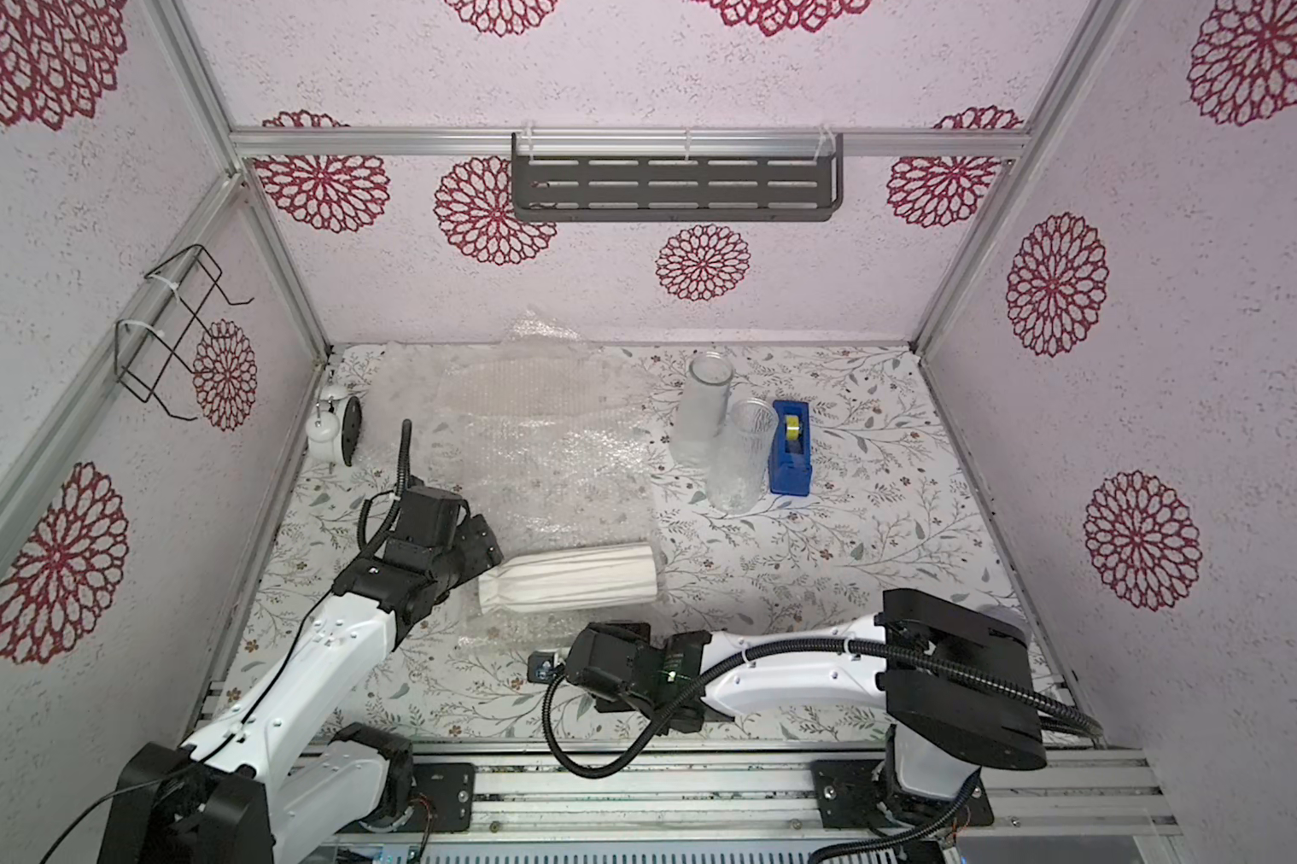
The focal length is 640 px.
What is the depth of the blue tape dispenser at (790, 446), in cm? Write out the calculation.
Endpoints: (790, 400), (790, 493)
Actual span ≈ 15.2 cm
Apparent span = 493 − 400 = 93 px
Depth = focal length × actual span / apparent span = 640 × 15.2 / 93 = 104.6 cm
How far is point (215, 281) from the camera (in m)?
0.870
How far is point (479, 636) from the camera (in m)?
0.880
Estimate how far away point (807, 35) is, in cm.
85.2
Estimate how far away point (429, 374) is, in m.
1.192
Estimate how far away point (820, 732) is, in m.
0.808
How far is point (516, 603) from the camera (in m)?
0.859
